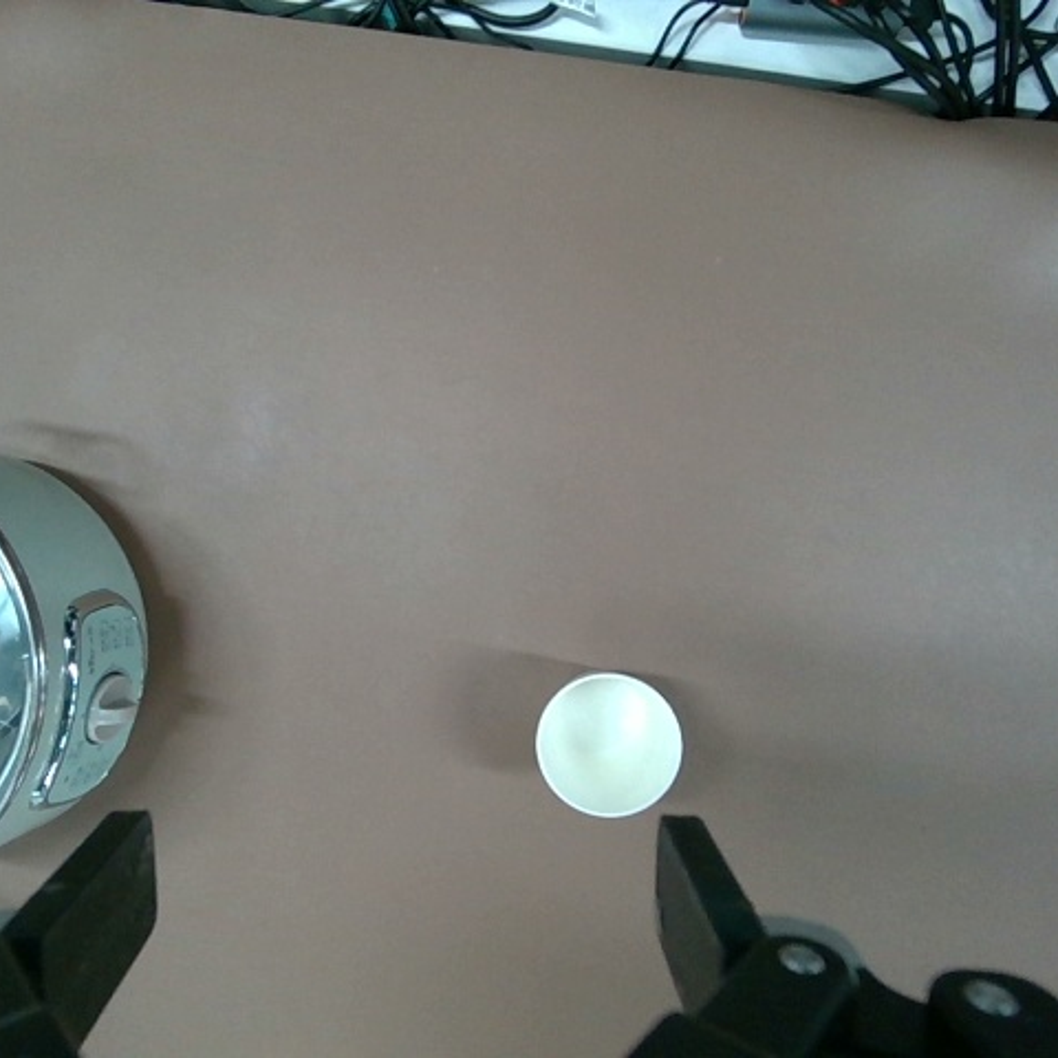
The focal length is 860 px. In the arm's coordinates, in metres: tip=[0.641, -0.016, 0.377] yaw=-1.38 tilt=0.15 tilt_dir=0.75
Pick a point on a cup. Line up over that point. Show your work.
Cup: at (611, 732)
Going straight down, the gripper lands at: (491, 656)
Error right in the picture ≈ 0.069 m
Error up in the picture ≈ -0.037 m
Picture right, in the arm's axes = (cos(yaw), sin(yaw)) = (cos(-1.38), sin(-1.38)) = (0.190, -0.982)
Picture up, in the arm's axes = (-sin(yaw), cos(yaw)) = (0.982, 0.190)
Move = error right × picture right + error up × picture up = 0.069 × (0.190, -0.982) + (-0.037) × (0.982, 0.190) = (-0.023, -0.075) m
New position = tip + move = (0.641, -0.016) + (-0.023, -0.075) = (0.618, -0.091) m
Distance to move = √((-0.023)² + (-0.075)²) = 0.078 m
Already lined up (within 0.02 m)? 0.078 ≥ 0.02, so no
